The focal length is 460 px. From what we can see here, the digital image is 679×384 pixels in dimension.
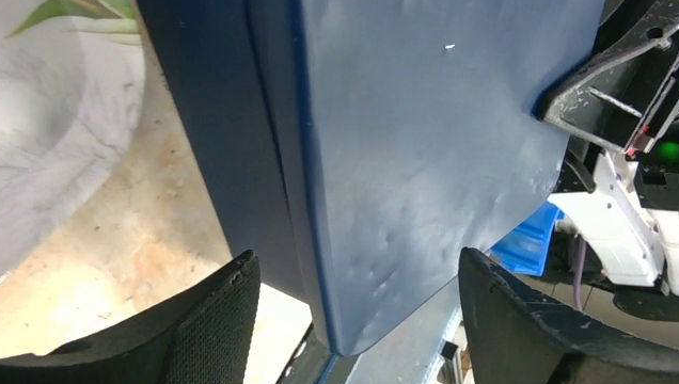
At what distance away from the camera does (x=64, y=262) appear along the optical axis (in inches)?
6.87

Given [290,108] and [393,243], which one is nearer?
[290,108]

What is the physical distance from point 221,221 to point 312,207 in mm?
99

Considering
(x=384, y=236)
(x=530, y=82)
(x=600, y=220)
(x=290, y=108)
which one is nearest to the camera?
(x=290, y=108)

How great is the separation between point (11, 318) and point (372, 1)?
0.161 metres

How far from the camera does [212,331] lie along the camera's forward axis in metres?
0.100

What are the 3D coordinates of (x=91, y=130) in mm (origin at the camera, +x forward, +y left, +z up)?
(159, 84, 21)

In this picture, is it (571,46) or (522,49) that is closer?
(522,49)

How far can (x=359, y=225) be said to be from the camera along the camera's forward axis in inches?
6.64

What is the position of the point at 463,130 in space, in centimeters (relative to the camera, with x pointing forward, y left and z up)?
(18.9, -5.2, 2.5)

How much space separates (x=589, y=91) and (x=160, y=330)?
0.241 metres

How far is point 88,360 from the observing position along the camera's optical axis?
62 mm

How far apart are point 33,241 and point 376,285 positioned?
122 mm

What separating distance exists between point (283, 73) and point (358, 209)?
58 mm

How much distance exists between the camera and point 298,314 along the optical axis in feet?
1.126

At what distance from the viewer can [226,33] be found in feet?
0.460

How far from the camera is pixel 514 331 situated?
92 mm

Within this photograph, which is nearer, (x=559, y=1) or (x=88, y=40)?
(x=88, y=40)

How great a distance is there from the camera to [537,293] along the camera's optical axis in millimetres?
101

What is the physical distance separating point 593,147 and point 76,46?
42.6 centimetres

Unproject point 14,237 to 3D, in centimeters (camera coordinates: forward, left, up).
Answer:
(14.9, 10.3, -1.4)

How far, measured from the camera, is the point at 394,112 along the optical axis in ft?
0.505

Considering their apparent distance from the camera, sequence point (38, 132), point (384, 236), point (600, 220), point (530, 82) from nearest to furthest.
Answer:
1. point (38, 132)
2. point (384, 236)
3. point (530, 82)
4. point (600, 220)
